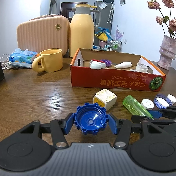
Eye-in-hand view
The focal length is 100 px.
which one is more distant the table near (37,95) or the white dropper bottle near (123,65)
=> The white dropper bottle
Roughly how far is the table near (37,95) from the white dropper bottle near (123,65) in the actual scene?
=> 37.4 cm
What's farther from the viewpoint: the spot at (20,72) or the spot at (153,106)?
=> The spot at (20,72)
